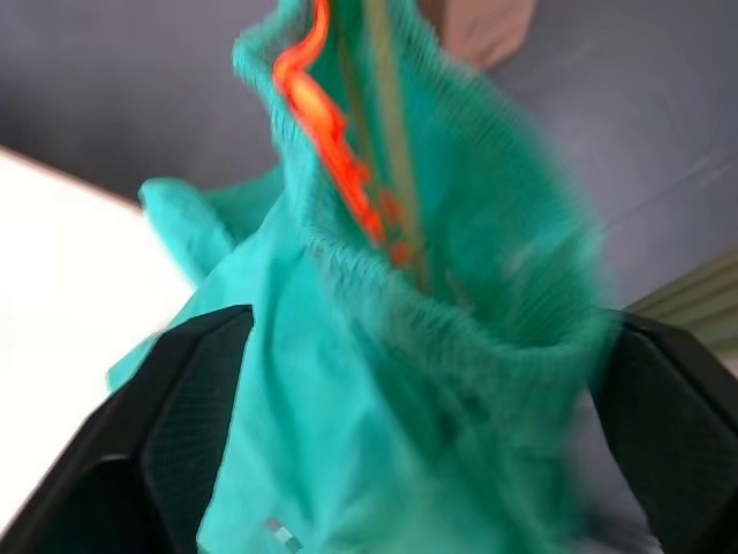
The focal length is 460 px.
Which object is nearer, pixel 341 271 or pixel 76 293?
pixel 341 271

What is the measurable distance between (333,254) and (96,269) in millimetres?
333

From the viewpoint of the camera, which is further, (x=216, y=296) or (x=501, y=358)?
(x=216, y=296)

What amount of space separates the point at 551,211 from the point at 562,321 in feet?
0.07

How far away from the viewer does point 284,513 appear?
21.2 cm

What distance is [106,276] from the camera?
35.4cm

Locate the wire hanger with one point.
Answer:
(391, 128)

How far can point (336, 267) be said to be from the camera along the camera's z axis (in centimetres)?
9.4

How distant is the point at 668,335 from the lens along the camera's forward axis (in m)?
0.08

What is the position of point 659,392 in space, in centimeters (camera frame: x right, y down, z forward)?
(4.9, 1.9, 7.5)

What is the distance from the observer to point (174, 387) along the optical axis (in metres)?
0.07

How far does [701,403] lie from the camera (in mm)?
67

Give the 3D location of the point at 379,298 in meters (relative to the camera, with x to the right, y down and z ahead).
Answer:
(0.003, 0.004, 0.085)

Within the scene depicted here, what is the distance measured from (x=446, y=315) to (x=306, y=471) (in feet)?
0.55

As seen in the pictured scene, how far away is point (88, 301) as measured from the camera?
350 mm

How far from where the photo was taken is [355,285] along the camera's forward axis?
0.09 m

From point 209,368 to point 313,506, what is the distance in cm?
15.5
